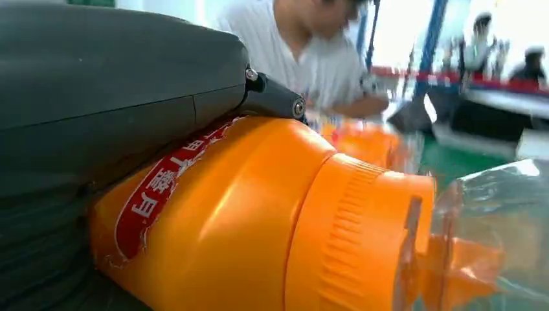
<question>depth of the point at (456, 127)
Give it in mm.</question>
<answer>731 mm</answer>
